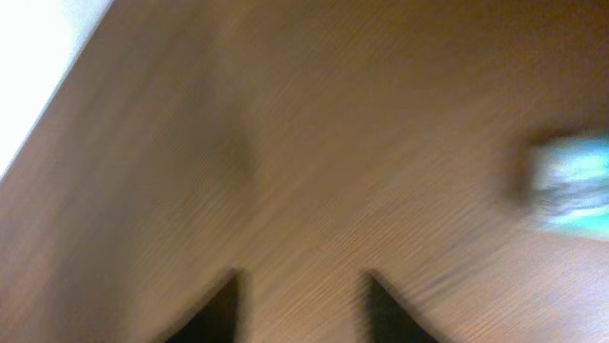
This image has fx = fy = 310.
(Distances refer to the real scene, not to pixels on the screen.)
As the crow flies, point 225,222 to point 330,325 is 124 mm.
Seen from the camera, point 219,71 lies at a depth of 282 mm.
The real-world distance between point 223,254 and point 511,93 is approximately 258 mm.
